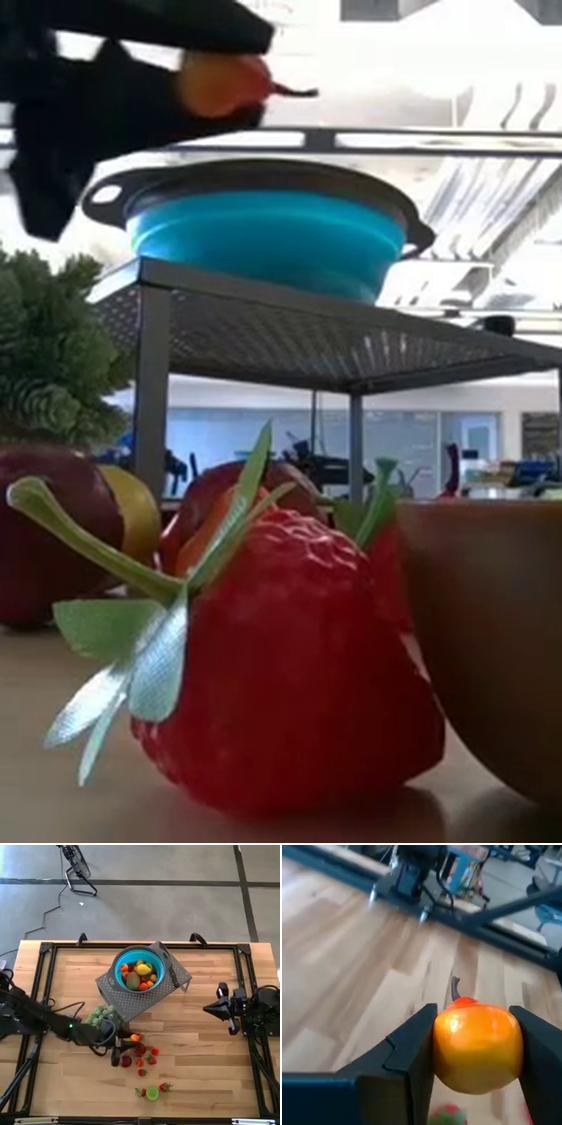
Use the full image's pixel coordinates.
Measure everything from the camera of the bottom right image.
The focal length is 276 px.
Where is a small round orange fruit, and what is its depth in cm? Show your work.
Pixel: (478, 1049)
Edge pixels: (433, 1025), (522, 1061)
Span in the image = √((522 - 433)² + (1061 - 1025)²) = 96 px
Actual span ≈ 3.0 cm
Depth = focal length · actual span / span in the image = 276 · 3.0 / 96 = 8.6 cm
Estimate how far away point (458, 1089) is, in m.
0.089
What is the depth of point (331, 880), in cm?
56.8
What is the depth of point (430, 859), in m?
0.507
